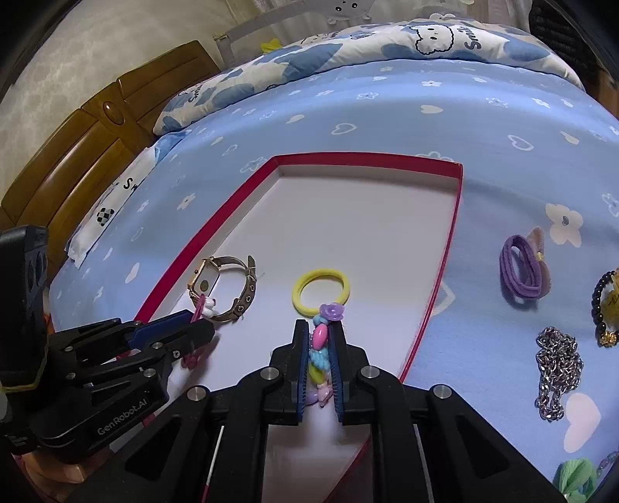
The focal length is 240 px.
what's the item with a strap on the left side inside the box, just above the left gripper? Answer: It's a wristwatch with a dark strap.
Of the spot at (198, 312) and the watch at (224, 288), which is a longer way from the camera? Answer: watch
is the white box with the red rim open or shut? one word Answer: Open
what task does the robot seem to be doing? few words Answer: Sorting small accessories with a box
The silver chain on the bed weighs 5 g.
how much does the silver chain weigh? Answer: The silver chain weighs 5 g.
